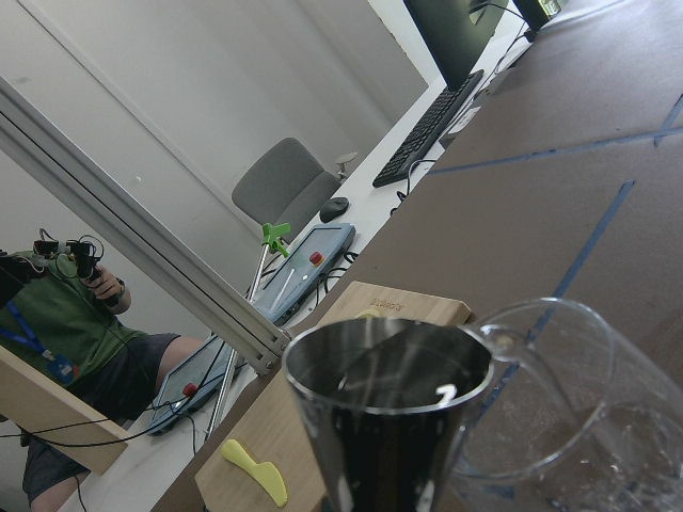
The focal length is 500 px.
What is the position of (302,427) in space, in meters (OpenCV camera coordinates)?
(-0.043, 0.182, 0.535)

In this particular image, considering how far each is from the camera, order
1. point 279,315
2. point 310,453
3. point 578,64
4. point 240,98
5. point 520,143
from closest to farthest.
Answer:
point 310,453 → point 520,143 → point 578,64 → point 279,315 → point 240,98

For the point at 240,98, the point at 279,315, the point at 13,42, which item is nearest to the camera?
the point at 279,315

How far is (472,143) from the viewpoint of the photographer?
819mm

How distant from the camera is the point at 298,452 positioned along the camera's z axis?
0.51 meters

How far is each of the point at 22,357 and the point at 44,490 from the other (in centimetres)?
38.8

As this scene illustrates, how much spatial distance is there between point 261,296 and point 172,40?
1845 millimetres

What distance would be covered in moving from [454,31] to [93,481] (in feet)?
4.26

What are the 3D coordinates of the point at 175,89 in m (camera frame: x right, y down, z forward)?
(-0.835, -0.852, 2.488)

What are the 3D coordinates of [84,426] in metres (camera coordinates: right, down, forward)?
(-0.603, 0.392, 1.161)

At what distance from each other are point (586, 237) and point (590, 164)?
123mm

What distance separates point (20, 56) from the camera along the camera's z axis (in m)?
2.17

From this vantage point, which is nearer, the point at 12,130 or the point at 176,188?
the point at 12,130

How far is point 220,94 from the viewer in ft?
8.51

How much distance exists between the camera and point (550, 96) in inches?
29.23

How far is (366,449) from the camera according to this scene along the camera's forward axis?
0.16 m

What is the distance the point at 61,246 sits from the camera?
1.18m

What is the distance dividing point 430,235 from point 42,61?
7.489ft

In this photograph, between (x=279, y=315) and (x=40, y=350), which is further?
(x=40, y=350)

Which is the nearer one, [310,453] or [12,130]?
[310,453]

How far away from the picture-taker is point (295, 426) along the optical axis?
547mm

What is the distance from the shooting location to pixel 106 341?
1.55 metres

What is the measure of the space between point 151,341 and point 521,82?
4.021ft
